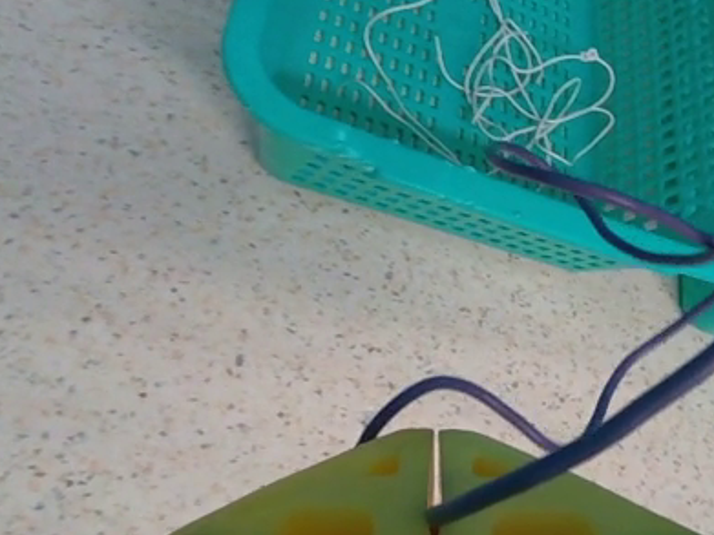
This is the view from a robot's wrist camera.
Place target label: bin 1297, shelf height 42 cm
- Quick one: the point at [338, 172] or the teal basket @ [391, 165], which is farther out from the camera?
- The point at [338, 172].
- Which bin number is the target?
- The target is bin 1297.
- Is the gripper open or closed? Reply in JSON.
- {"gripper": "closed"}
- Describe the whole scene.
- A teal perforated plastic basket sits on a pale speckled surface, with tangled thin white string inside it. At the bottom of the view, two green gripper fingers with orange patches are closed on a dark purple cord. The cord loops up to the right and hangs over the basket's rim.
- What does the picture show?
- A green gripper holds a dark purple cord over a speckled pale surface, next to a teal basket with thin white string in it.
